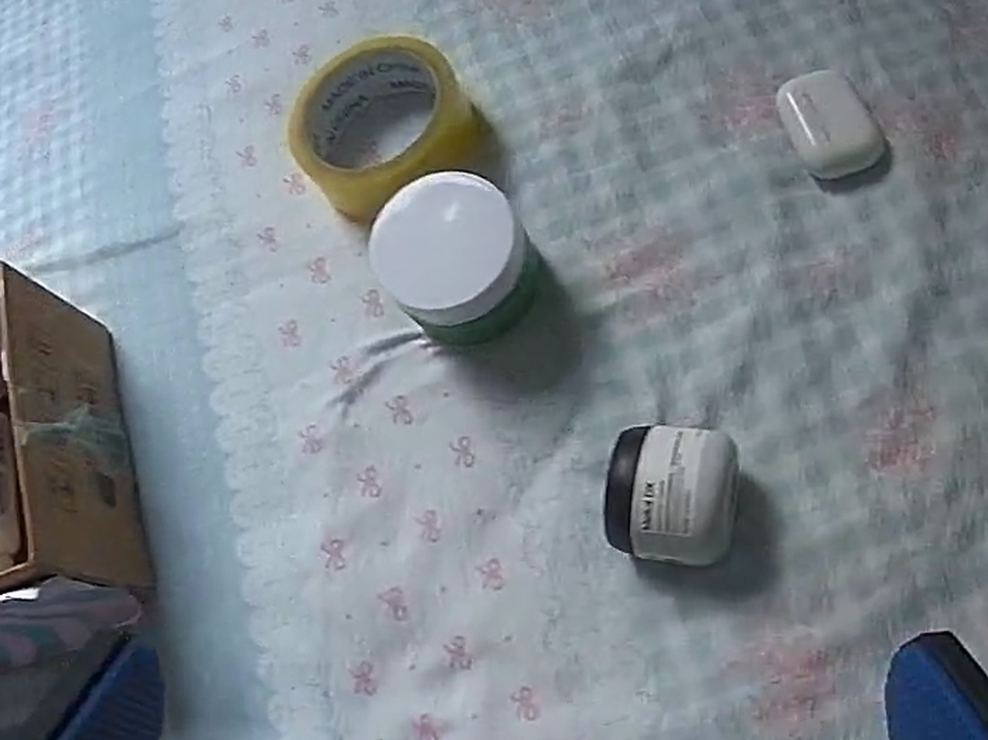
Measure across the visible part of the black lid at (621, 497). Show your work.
Real size ≈ 4.8 cm
Edge pixels: (614, 546), (632, 426)
Size in pixels = √((632 - 614)² + (546 - 426)²) = 121 px
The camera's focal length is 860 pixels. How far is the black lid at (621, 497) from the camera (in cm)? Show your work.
Depth = focal length · real size / size in pixels = 860 · 4.8 / 121 = 34.1 cm
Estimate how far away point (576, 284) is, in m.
0.409
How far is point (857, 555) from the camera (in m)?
0.336
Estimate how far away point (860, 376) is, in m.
0.361
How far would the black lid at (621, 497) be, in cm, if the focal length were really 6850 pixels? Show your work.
Depth = focal length · real size / size in pixels = 6850 · 4.8 / 121 = 271.7 cm
